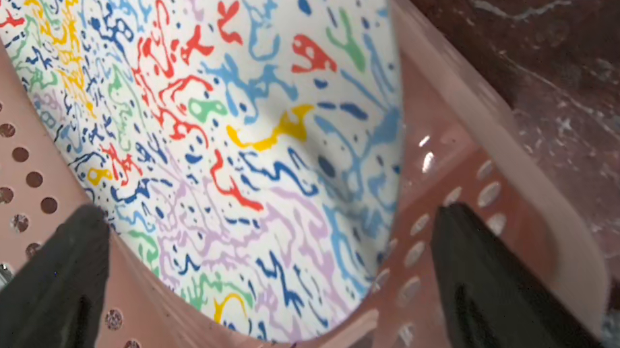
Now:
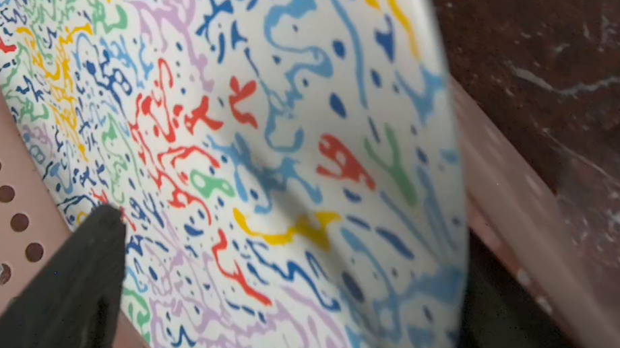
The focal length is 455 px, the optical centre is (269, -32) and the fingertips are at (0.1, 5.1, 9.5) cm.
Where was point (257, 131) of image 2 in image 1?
[242, 46]
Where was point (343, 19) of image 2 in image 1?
out of view
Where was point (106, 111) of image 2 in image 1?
[110, 62]
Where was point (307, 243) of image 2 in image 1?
[289, 139]
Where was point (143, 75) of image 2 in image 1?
[143, 19]
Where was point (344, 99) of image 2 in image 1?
out of view
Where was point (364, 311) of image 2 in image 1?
[336, 184]
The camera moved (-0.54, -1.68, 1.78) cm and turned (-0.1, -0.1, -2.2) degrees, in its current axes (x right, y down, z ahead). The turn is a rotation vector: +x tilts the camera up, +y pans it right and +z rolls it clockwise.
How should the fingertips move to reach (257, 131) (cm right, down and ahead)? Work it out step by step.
In image 1: (242, 46)
Lens distortion: small
Corrected for the turn = (242, 46) rotated by (0.1, 0.1, 2.2) degrees = (240, 44)
Shift in y = 44 - 131 = -87 px
Pixels from centre = 44 - (-32) = 76 px
Depth = (focal length · move down - pixels from centre · move ahead) / shift = (455 · (-1.68) - 76 · 1.78) / (-87) = (-764.4 - 135.28) / (-87) = -899.68 / (-87) = 10.3 cm
Right of the camera ≈ -0.3 cm
Down from the camera ≈ 3.4 cm
From the fingertips = (right, down, depth) - fingertips = (-0.3, 3.4, 10.3) - (0.1, 5.1, 9.5) = (-0.4, -1.7, 0.8) cm
Between the fingers? maybe
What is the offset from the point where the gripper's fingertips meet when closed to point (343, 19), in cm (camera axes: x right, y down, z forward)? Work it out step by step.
In image 1: out of view, so can't triangulate
Depth ≈ 7.7 cm
Right of the camera = (x - centre x) · depth / focal length = (343 - 269) · 7.7 / 455 = 1.3 cm
Down from the camera = (y - centre y) · depth / focal length = (19 - (-32)) · 7.7 / 455 = 0.9 cm
From the fingertips = (right, down, depth) - fingertips = (1.3, 0.9, 7.7) - (0.1, 5.1, 9.5) = (1.2, -4.2, -1.8) cm
Between the fingers? no
